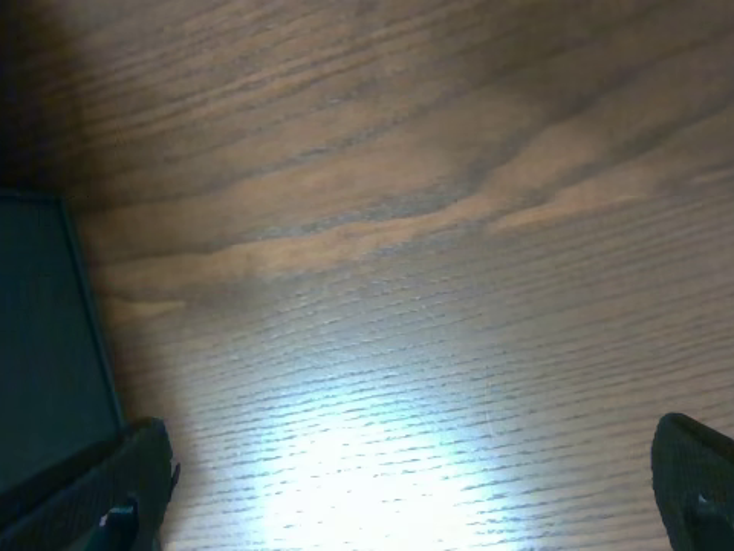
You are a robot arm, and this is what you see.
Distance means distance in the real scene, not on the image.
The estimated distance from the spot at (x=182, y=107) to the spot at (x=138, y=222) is 5.6 cm.
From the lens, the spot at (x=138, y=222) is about 23.5 cm away.
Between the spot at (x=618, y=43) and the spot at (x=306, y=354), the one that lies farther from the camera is the spot at (x=306, y=354).
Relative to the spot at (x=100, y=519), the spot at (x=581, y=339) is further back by 10.9 cm.
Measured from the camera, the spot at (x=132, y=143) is 23.2 cm away.
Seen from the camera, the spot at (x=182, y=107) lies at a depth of 22.4 cm.
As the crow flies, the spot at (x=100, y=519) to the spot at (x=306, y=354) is 14.0 cm.
